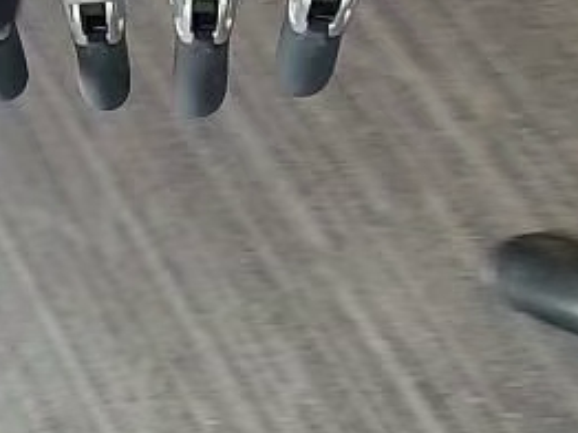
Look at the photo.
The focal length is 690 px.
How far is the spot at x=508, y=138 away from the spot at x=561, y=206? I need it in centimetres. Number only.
6.8

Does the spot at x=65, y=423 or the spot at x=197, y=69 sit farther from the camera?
spot at x=65, y=423

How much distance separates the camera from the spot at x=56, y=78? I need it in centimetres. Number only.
68.6

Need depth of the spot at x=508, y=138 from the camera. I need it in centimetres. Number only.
62.5

